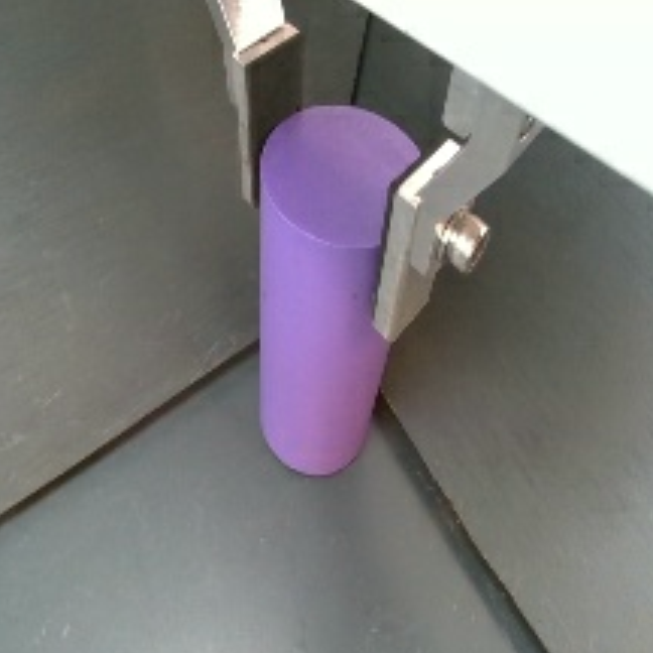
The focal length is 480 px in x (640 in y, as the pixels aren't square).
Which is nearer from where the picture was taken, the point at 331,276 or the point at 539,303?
the point at 331,276

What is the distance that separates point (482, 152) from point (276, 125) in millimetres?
75

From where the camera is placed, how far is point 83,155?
18.2 cm

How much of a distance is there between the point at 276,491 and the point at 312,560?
0.027 m

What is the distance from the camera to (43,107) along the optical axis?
174 mm

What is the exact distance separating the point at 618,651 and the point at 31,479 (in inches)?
8.63

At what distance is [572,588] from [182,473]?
0.152 metres

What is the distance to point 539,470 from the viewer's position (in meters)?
0.174

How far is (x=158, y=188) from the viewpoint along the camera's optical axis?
19.6 cm

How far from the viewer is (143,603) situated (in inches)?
6.97

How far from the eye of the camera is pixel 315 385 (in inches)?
6.60

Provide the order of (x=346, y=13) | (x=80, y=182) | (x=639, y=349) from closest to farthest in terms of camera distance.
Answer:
1. (x=639, y=349)
2. (x=80, y=182)
3. (x=346, y=13)

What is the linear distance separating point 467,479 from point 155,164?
158mm

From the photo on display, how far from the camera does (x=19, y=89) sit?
0.170m

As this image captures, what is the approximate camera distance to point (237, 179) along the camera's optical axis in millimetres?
211

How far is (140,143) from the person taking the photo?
19.1 cm

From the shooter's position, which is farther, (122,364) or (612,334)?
(122,364)

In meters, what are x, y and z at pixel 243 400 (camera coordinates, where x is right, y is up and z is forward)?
(-0.039, -0.026, 0.218)

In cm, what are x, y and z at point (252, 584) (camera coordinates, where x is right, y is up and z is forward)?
(-2.9, -7.6, 18.3)

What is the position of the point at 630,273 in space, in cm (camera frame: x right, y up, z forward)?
(10.2, 1.3, 16.4)

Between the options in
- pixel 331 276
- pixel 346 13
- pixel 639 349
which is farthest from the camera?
pixel 346 13

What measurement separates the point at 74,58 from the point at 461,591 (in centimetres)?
21.6

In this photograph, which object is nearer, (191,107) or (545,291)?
(545,291)
